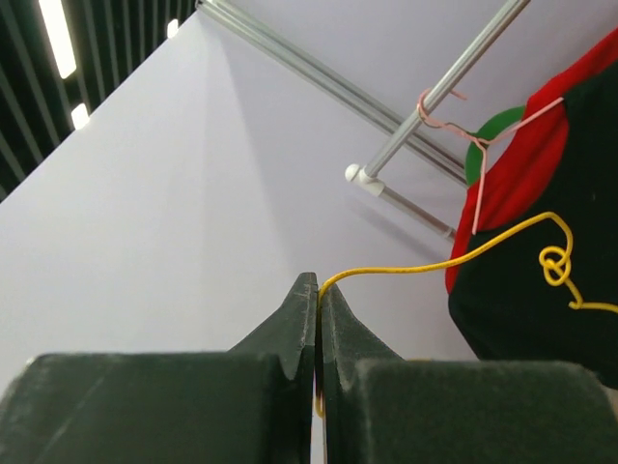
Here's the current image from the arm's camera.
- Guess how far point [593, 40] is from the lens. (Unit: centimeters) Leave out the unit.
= 53.6
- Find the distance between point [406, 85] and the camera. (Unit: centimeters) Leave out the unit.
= 73.0
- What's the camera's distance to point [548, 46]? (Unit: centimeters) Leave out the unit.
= 55.9
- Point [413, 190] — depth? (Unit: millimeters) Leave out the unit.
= 775
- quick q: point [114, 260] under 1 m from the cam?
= Yes.
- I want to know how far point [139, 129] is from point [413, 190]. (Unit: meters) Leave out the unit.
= 0.480
